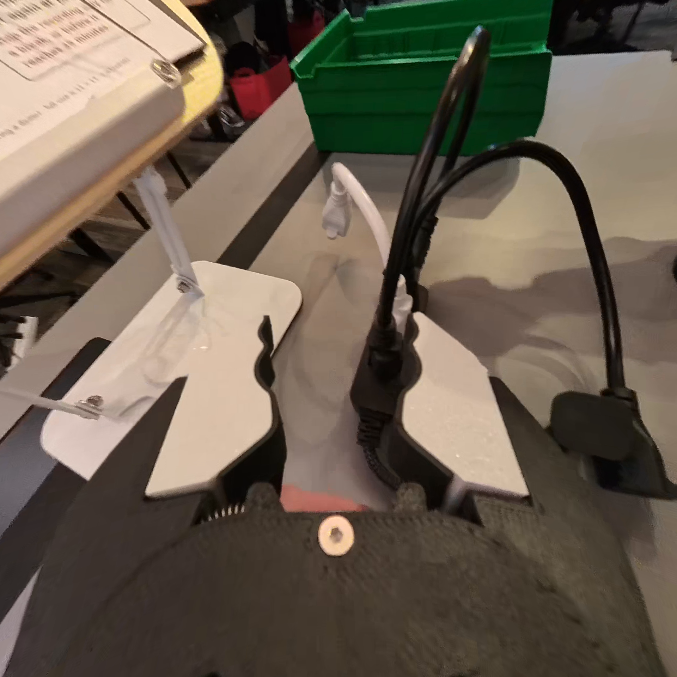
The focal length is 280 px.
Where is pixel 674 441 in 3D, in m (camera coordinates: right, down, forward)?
(0.216, 0.066, 0.183)

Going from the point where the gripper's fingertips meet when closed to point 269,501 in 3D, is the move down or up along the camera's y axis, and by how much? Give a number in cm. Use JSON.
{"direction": "down", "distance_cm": 4.4}

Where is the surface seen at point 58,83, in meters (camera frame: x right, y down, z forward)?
(-0.132, -0.121, 0.134)

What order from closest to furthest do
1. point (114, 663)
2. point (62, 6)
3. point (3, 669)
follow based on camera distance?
point (114, 663), point (62, 6), point (3, 669)

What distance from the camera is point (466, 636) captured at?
0.04 m

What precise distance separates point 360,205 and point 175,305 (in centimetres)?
22.5

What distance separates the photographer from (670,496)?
0.15 metres

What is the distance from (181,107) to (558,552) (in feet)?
0.81

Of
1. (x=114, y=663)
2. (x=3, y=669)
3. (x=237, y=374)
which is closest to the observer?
(x=114, y=663)

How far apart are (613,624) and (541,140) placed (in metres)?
0.49

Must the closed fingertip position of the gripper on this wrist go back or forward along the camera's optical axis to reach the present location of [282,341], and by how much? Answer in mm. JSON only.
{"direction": "forward", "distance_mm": 123}

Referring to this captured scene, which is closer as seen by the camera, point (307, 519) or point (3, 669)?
point (307, 519)

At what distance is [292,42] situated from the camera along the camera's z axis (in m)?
2.57

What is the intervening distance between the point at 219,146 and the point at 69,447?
2544 mm

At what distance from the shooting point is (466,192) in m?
0.34

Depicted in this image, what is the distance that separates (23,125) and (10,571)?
0.928 ft

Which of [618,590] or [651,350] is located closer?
[618,590]

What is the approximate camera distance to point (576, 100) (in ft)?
1.31

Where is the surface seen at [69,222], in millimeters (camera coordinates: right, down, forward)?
(-127, -55, 134)

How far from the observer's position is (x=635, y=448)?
0.526 feet

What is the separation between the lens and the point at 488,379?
0.09m

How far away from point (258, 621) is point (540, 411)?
0.741ft

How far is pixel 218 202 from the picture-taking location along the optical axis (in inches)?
15.83

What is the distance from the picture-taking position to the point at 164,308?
0.30 m

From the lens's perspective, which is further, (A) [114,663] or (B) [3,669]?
(B) [3,669]

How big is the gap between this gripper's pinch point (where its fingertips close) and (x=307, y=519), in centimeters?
10.1

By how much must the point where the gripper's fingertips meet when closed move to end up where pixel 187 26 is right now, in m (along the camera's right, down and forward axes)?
(-0.096, -0.187, 0.037)
